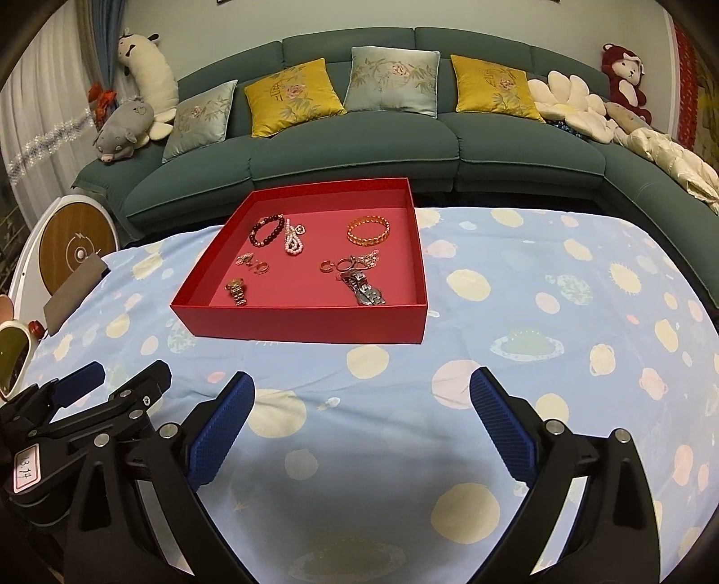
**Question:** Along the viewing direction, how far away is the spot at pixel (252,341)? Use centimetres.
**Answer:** 24.9 centimetres

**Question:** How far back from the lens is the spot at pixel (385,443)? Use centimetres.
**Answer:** 17.3 centimetres

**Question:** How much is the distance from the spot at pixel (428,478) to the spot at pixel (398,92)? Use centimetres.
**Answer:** 125.3 centimetres

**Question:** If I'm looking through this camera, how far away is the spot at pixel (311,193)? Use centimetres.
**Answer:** 38.5 centimetres

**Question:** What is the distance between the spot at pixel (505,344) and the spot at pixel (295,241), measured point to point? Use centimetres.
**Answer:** 27.2 centimetres

